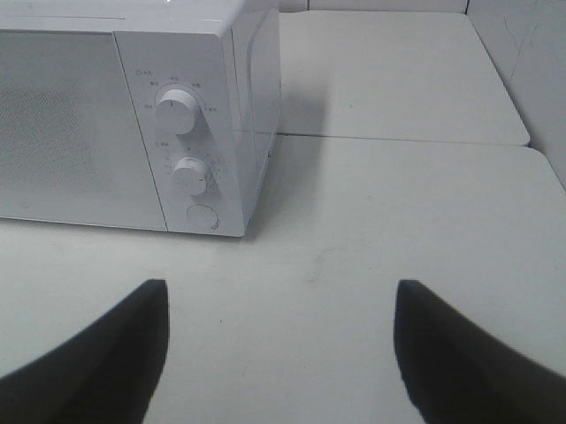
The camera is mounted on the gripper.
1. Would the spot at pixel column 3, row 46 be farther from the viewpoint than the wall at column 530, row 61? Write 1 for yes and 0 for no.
0
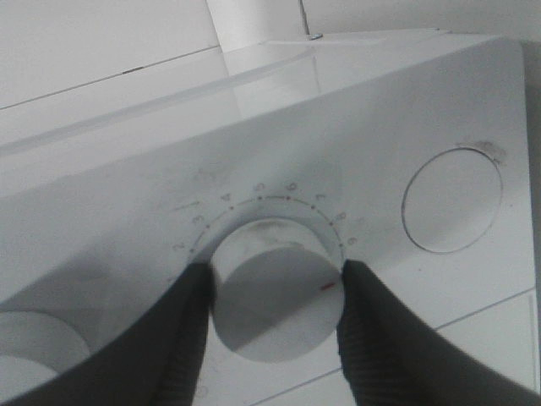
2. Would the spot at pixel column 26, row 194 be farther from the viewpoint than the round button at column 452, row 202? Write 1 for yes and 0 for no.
0
